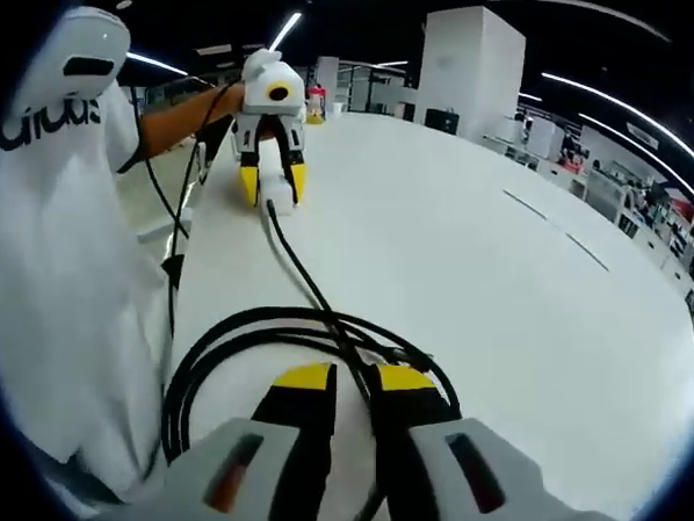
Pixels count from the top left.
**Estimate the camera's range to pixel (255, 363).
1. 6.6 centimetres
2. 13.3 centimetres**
2.

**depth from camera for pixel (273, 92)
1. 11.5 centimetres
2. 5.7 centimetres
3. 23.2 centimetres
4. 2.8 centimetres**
3.

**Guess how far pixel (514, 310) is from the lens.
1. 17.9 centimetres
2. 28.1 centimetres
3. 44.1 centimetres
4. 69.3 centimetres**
1.

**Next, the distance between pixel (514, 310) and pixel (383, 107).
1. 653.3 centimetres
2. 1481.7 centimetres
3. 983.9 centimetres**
1.

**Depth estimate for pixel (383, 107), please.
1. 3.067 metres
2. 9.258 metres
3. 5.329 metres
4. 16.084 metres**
3.

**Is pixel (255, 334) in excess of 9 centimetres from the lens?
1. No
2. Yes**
2.

